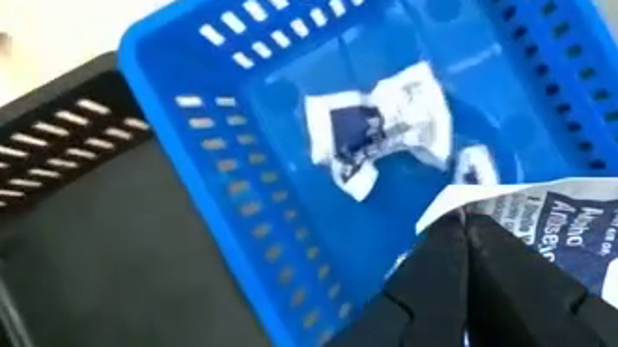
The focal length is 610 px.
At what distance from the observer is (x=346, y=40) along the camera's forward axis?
0.204 m

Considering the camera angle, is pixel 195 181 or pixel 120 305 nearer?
pixel 195 181

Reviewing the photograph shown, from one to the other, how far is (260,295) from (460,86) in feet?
0.315

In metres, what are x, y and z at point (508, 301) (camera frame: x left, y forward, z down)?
(-0.024, 0.072, 0.016)

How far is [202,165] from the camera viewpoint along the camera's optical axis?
0.163 metres

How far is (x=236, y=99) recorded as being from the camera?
20.6 centimetres

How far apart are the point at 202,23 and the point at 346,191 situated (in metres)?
0.068

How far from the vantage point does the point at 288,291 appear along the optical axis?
168 mm

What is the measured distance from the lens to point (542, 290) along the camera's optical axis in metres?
0.071

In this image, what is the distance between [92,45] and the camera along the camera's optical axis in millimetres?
223

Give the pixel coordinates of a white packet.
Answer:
(566, 230)

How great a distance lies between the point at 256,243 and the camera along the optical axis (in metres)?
0.166

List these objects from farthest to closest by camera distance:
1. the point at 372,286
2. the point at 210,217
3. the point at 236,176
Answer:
the point at 372,286 → the point at 236,176 → the point at 210,217

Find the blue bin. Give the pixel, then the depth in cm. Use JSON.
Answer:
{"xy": [549, 40], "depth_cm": 16.4}

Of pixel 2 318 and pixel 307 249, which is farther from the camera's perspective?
pixel 2 318

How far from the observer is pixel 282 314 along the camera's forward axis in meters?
0.158

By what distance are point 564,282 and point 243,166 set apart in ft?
0.410

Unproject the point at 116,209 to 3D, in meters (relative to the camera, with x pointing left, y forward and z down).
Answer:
(0.064, 0.219, 0.012)

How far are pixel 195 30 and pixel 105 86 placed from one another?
0.029 m
